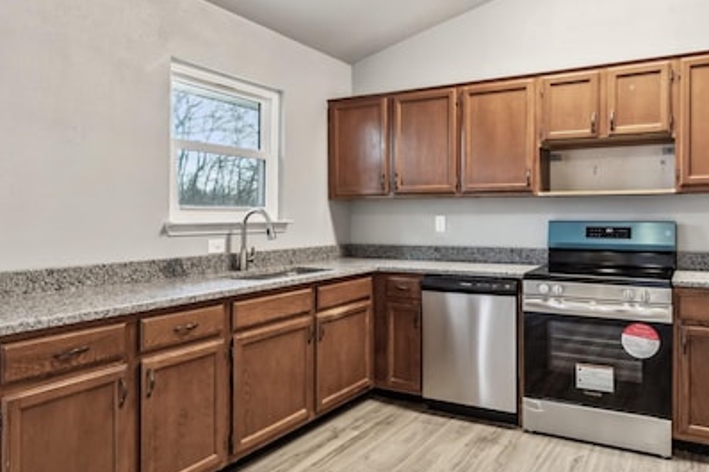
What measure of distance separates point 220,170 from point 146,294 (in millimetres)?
1253

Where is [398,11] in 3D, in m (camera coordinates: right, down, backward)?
(0.30, -1.52, -3.61)

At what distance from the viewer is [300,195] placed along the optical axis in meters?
3.93

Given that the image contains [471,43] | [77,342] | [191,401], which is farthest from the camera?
[471,43]

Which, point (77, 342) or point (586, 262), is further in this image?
point (586, 262)

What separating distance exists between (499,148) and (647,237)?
105 centimetres

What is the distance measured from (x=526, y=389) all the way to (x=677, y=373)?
790mm

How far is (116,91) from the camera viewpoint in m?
2.72

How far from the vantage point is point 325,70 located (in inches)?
161

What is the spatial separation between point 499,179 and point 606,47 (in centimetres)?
107

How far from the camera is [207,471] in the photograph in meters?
2.51

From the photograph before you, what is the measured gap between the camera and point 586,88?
3.11 meters

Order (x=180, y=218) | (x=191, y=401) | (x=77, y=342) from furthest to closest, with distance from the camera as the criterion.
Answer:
(x=180, y=218) → (x=191, y=401) → (x=77, y=342)

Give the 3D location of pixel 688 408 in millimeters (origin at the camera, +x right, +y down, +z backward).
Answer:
(1689, 870, -2647)

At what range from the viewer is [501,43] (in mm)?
3658

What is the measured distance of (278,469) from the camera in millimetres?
2734

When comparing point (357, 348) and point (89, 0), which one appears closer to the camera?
point (89, 0)

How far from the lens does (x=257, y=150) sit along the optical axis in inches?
146

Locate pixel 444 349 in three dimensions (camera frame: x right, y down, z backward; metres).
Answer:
(0.56, 0.69, -3.32)

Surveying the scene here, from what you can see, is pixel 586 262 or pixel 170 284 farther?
pixel 586 262

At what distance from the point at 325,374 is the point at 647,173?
2.29 metres

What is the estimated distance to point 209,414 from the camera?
2.51 m

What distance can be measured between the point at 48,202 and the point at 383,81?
253 cm
